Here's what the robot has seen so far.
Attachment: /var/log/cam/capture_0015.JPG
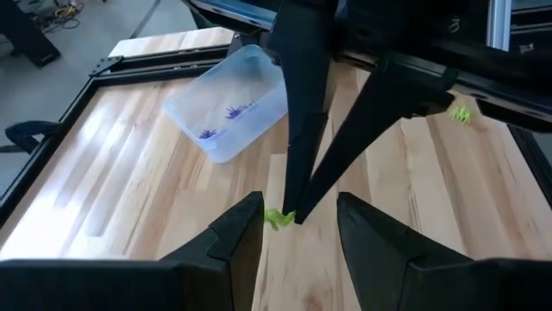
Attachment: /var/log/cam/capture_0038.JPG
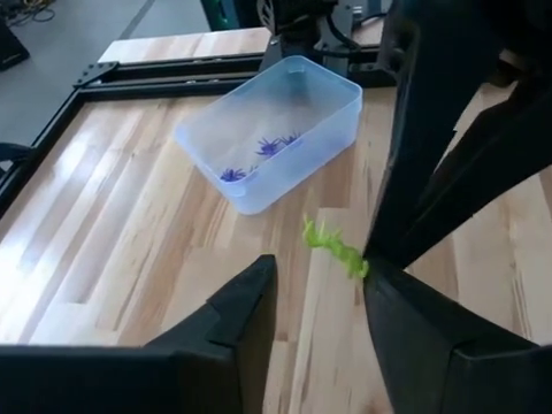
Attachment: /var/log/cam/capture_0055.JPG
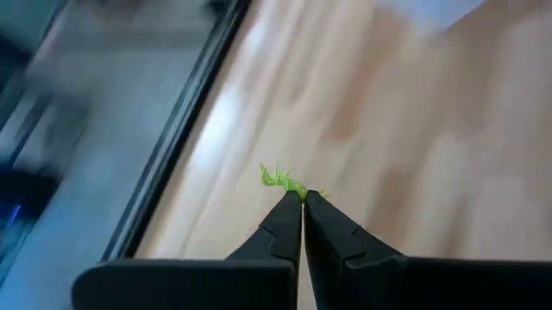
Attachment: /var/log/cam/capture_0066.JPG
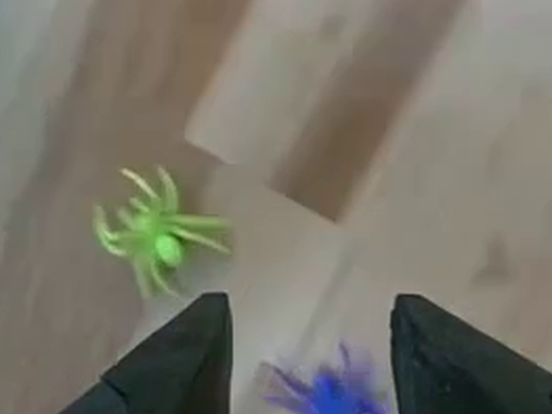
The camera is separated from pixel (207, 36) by 16.6 centimetres.
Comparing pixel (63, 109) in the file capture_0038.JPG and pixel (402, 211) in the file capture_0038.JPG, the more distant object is pixel (63, 109) in the file capture_0038.JPG.
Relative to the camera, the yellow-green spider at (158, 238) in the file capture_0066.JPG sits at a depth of 17.3 centimetres.
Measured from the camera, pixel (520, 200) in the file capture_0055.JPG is 24.3 centimetres away.
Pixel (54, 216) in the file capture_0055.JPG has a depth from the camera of 238.5 centimetres.
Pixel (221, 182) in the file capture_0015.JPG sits 39.8 centimetres from the camera.
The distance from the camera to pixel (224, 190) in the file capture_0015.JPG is 38.9 centimetres.
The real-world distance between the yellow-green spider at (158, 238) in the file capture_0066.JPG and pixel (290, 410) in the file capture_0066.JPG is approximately 5.6 centimetres.
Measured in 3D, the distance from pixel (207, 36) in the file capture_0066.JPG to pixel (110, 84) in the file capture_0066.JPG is 2.7 centimetres.
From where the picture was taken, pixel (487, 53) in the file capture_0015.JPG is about 9.6 centimetres away.
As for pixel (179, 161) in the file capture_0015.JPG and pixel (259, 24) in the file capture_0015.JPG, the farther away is pixel (179, 161) in the file capture_0015.JPG.
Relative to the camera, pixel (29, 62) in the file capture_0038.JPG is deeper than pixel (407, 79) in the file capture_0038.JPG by 279.2 centimetres.
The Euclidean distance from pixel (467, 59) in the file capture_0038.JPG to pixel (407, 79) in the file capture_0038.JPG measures 1.6 centimetres.
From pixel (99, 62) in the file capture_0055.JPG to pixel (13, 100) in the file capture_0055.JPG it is 85.7 centimetres.
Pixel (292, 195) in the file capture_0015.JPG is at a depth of 12.3 centimetres.
